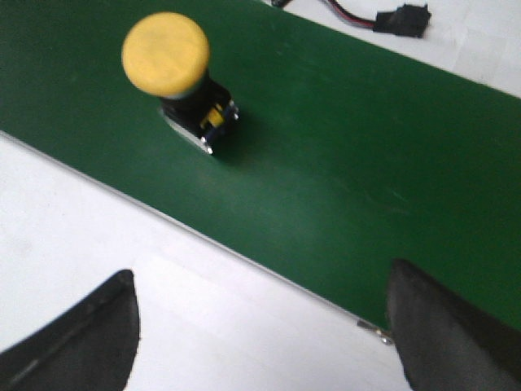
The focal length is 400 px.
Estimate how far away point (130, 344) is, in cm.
10.6
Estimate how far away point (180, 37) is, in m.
0.168
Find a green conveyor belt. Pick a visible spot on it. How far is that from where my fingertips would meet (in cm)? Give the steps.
Where the fingertips would meet: pixel (268, 296), depth ~ 11.7 cm
Green conveyor belt: pixel (368, 156), depth ~ 23.0 cm
Ahead = object depth - fingertip depth = 23.0 - 11.7 = 11.3 cm
Right of the fingertips ~ 6.0 cm
Down from the fingertips ~ -4.9 cm
Straight-line distance = sqrt(ahead**2 + right**2 + down**2) = sqrt(11.3**2 + 6.0**2 + (-4.9)**2) = 13.7 cm
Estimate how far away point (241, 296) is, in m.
0.285
